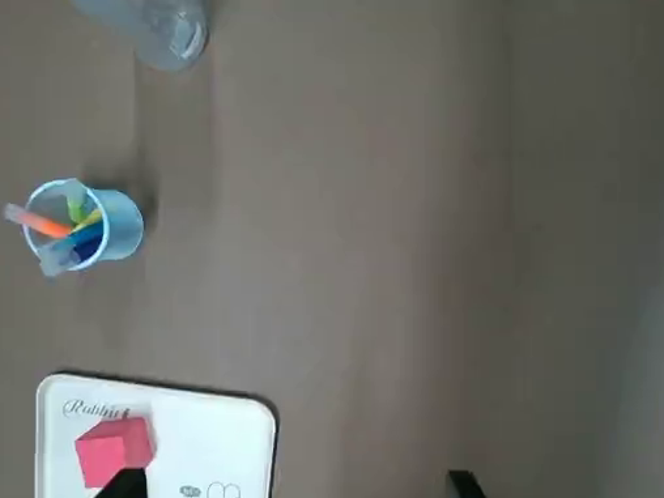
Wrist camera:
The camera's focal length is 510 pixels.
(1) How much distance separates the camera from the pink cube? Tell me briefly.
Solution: Close to 579 mm.
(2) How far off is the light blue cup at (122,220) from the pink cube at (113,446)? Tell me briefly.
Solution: Approximately 257 mm.
